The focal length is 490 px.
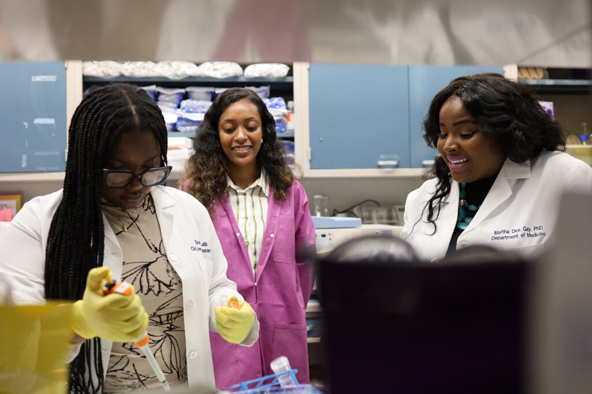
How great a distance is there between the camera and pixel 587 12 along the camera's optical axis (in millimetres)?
435

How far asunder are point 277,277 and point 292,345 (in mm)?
271

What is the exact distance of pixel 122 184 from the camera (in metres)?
1.01

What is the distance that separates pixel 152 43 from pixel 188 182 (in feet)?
5.29

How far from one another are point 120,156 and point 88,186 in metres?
0.09

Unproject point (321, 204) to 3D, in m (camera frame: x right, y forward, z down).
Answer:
(0.17, 3.29, 0.05)

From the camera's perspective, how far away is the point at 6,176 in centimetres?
282

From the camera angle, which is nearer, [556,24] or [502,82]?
[556,24]

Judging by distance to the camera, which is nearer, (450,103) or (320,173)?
(450,103)

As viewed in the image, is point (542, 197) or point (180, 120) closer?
point (542, 197)

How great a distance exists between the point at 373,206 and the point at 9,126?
231cm

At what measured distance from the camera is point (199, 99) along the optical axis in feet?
9.68

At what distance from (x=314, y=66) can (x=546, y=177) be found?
1.97 m

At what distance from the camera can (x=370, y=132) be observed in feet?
10.1

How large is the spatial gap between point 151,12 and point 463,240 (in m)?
1.03

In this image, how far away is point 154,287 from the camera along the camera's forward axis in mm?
1116

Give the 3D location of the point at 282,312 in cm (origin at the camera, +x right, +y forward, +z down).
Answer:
(-5, 193, 45)

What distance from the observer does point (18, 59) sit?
47cm

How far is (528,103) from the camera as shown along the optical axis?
1.39 metres

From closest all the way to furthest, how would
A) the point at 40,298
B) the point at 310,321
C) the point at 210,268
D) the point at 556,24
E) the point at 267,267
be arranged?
the point at 556,24 < the point at 40,298 < the point at 210,268 < the point at 267,267 < the point at 310,321

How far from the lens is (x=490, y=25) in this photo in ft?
1.50

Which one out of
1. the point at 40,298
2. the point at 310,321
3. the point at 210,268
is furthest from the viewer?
the point at 310,321

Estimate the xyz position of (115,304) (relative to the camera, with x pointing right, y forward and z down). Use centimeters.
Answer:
(-21, 58, 13)
